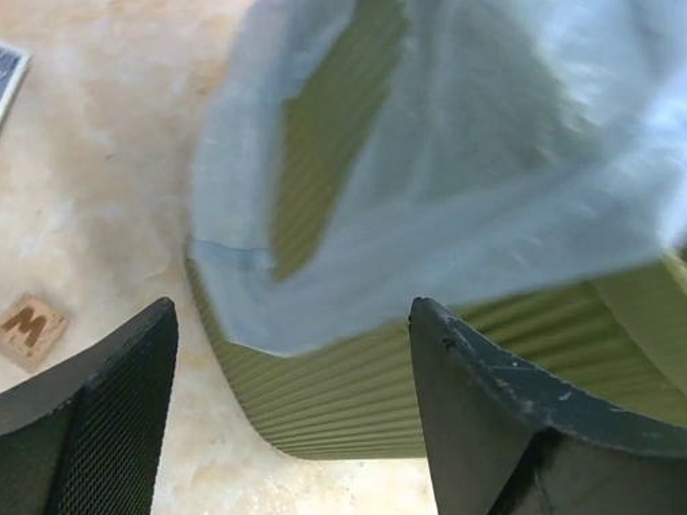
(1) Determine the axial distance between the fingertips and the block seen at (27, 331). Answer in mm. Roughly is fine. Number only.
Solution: 82
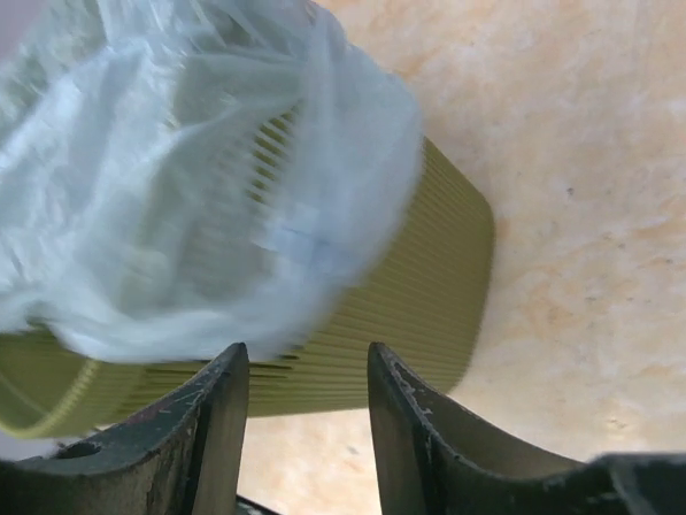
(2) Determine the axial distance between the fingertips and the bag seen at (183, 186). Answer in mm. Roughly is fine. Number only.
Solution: 49
